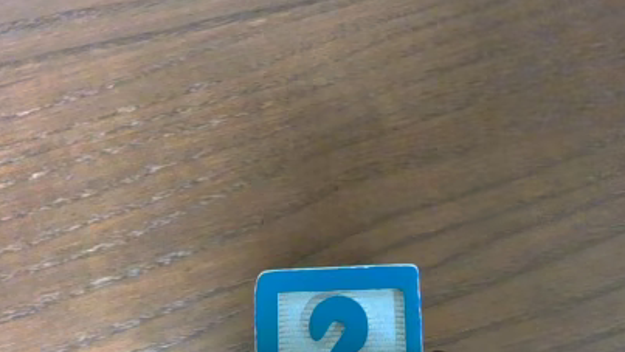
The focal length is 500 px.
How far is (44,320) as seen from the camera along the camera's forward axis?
120mm

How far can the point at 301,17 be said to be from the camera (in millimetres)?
133

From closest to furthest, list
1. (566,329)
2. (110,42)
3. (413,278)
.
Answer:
1. (413,278)
2. (566,329)
3. (110,42)

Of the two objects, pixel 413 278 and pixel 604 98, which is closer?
pixel 413 278

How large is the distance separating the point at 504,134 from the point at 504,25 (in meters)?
0.03

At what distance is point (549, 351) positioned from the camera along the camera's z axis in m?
0.11

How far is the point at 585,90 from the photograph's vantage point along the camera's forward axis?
12.5 centimetres

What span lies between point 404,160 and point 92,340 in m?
0.09

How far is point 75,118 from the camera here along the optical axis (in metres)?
0.13

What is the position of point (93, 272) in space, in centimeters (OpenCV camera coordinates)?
(-5.2, 2.3, 12.2)

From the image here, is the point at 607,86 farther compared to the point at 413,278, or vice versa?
the point at 607,86

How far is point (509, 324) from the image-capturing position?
114 mm

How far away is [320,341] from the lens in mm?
88

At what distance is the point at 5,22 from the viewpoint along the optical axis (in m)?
0.14

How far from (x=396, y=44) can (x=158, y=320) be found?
0.09 m

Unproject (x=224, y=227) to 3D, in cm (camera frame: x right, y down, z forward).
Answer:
(-2.1, 1.3, 12.2)

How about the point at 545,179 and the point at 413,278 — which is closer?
the point at 413,278

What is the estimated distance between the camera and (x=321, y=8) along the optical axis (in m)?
0.13

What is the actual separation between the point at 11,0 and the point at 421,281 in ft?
0.42

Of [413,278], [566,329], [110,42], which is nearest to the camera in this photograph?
[413,278]

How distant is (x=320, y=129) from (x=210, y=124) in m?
0.03

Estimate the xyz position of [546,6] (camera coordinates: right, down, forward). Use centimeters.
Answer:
(6.1, -4.4, 13.0)

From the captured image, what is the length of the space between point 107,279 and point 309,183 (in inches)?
2.11
